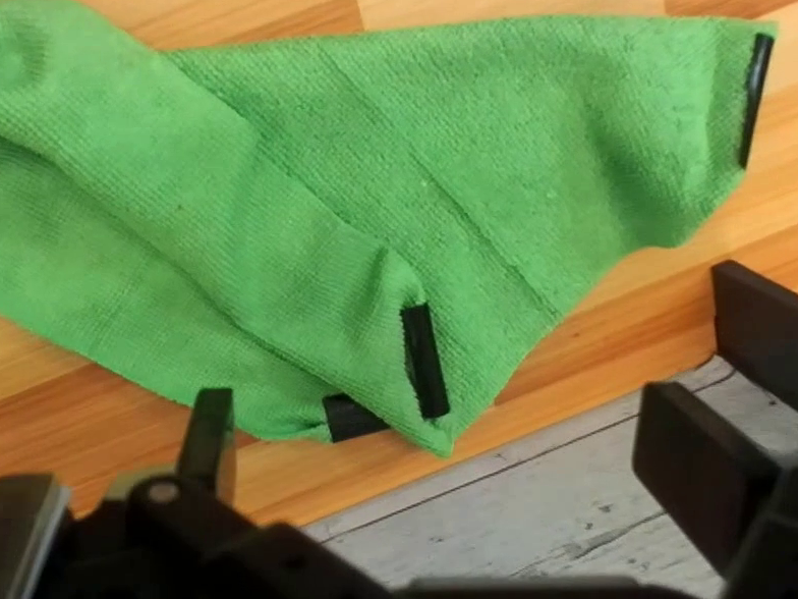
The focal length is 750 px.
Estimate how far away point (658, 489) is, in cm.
15.6
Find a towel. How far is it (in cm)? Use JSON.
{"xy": [150, 208], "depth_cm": 24.4}
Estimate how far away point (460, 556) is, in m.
0.286
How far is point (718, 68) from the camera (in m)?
0.261
